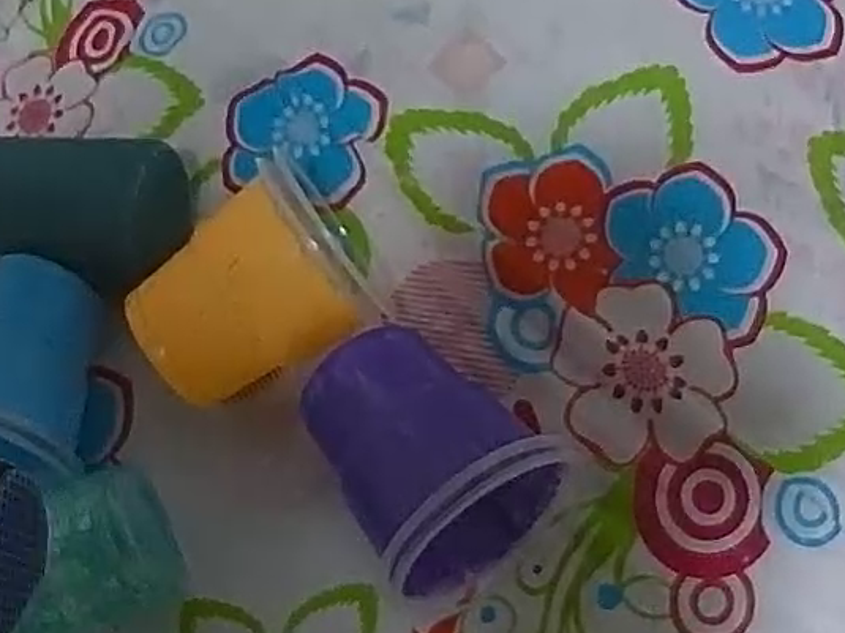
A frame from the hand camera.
### Sorting the blue cup located at (18, 357) and the orange cup located at (245, 297) by pixel x in ascending order, which comes first, the orange cup located at (245, 297) or the blue cup located at (18, 357)?
the blue cup

### With the camera looking straight north, which compass direction, east or west, leads from the orange cup located at (245, 297) toward the dark teal cup located at (65, 206)?
west

### Which of the blue cup located at (18, 357) or the dark teal cup located at (65, 206) leaves more empty space between itself and the top of the image?
the blue cup

### For a vector drawn from the blue cup located at (18, 357) to the purple cup located at (425, 436) in image coordinates, does its horizontal component point left or right?
right

### Pushed sideways the long way to the frame's border, which border does the dark teal cup located at (65, 206) hit, left or right?
right

